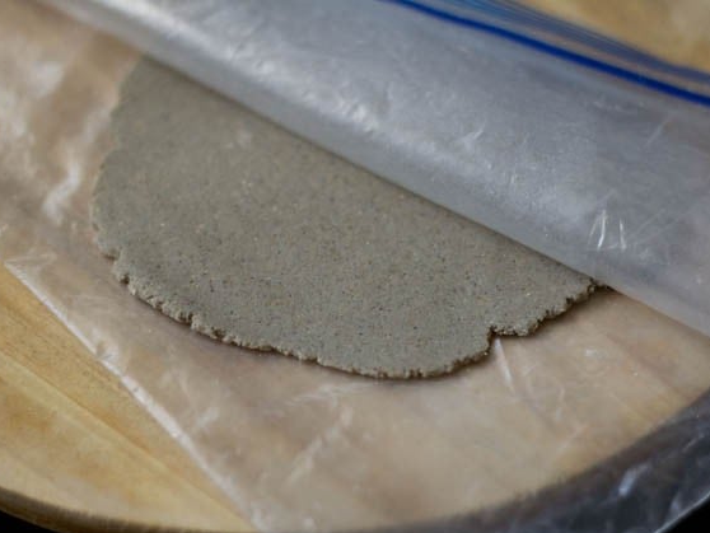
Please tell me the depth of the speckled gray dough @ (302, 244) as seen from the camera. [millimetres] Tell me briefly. Maybe 423mm.
